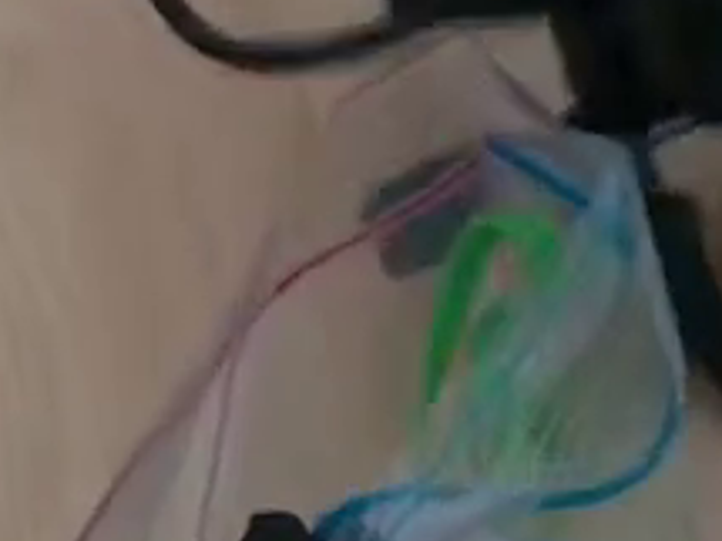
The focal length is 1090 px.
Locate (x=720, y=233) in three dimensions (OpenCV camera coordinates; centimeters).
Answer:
(10.3, -1.0, 33.5)

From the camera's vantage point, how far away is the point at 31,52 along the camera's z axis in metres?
0.390

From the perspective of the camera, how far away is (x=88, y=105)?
376 mm

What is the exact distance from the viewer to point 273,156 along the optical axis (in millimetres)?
360

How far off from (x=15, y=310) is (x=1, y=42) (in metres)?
0.113

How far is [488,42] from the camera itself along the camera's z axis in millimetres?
375

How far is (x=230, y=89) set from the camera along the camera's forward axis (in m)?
0.374

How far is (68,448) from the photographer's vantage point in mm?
313

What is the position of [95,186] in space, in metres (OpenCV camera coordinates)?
(-0.089, -0.028, 0.359)

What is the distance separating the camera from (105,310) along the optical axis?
33.5cm

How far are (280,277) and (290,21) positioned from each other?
10.1 centimetres

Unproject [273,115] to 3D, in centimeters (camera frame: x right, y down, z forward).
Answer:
(-3.0, -5.1, 36.7)

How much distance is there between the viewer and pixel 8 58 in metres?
0.390

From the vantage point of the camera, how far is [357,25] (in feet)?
1.259

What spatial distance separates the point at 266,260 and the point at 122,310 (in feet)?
0.157
